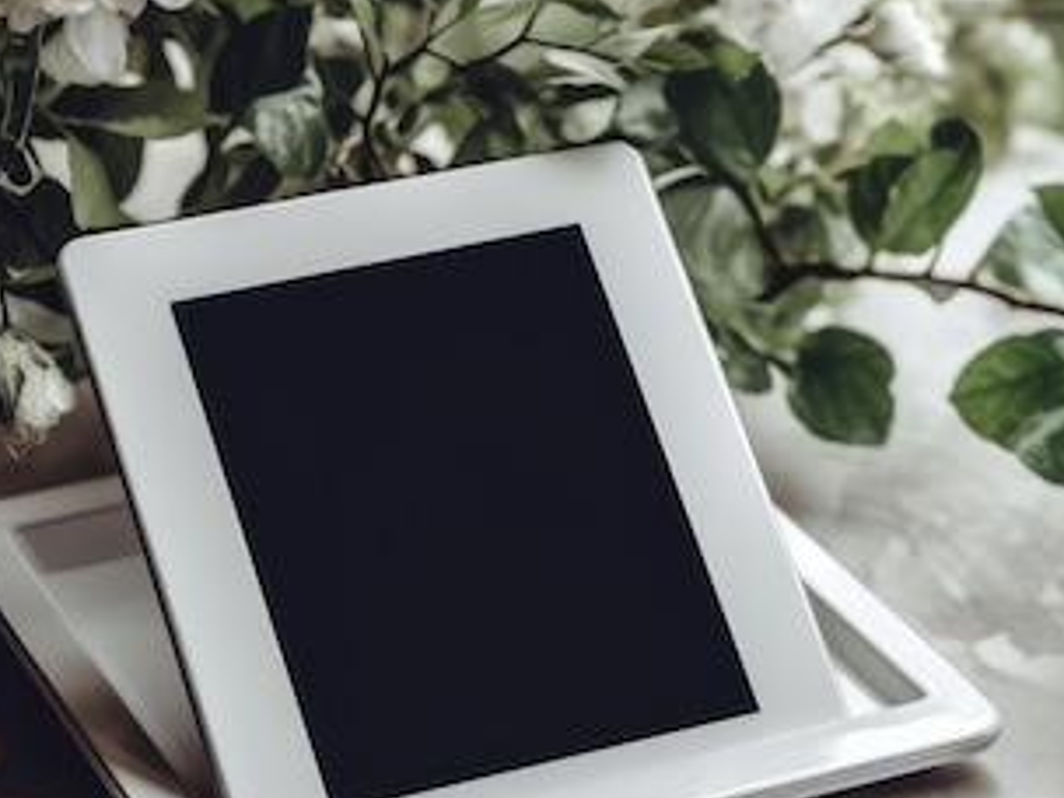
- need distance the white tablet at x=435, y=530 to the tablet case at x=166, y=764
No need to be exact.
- 8 centimeters
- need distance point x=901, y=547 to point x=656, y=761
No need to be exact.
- 14 centimeters
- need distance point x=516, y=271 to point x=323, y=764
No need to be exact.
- 13 centimeters
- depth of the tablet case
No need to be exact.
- 86 centimeters
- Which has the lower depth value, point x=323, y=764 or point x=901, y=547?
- point x=323, y=764
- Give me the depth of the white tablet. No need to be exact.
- 87 centimeters
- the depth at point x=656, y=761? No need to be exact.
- 85 centimeters
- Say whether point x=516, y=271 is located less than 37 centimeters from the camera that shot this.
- no
